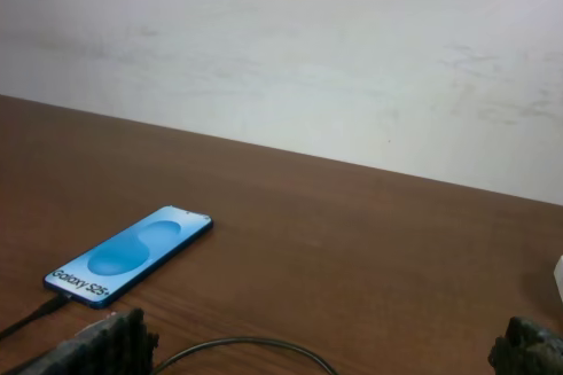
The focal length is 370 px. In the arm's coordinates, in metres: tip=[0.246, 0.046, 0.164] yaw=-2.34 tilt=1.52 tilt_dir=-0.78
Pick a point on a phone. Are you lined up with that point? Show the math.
Phone: pixel (95, 278)
Going straight down, the gripper lands: below the picture
Offset right in the picture: about -0.203 m
Offset up in the picture: about 0.198 m
Picture right, in the arm's axes = (cos(yaw), sin(yaw)) = (cos(-2.34), sin(-2.34)) = (-0.696, -0.718)
Picture up, in the arm's axes = (-sin(yaw), cos(yaw)) = (0.718, -0.696)
Move = offset right * picture right + offset up * picture up = -0.203 * (-0.696, -0.718) + 0.198 * (0.718, -0.696) = (0.283, 0.008) m
Goal = tip + move = (0.246, 0.046) + (0.283, 0.008) = (0.529, 0.054) m
Distance to move = sqrt(0.283^2 + 0.008^2) = 0.283 m
Lined up (within 0.02 m)? 0.283 >= 0.02, so no
